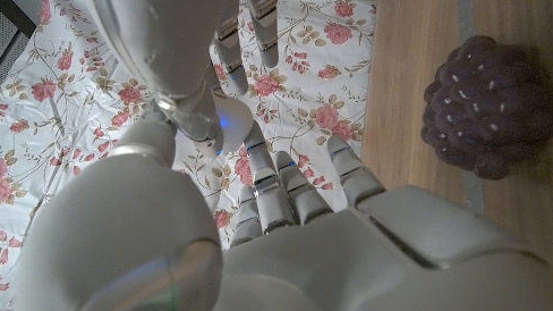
<question>Depth order question: does the surface at (534, 165) come after the surface at (133, 135) going away from the camera? Format: JSON</question>
<answer>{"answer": true}</answer>
<question>Report the depth value at the surface at (502, 58). In inches, please. No need to be exact. Format: JSON</question>
<answer>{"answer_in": 8}</answer>
<question>What's the depth of the surface at (314, 170) in this frame (inches)? No need to be exact. Format: JSON</question>
<answer>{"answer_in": 21}</answer>
<question>depth of the surface at (390, 232)
In inches, please. No need to be exact. Format: JSON</question>
<answer>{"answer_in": 3}</answer>
<question>The surface at (112, 22) and the surface at (264, 14): which is further from the camera? Format: JSON</question>
<answer>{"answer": "surface at (264, 14)"}</answer>
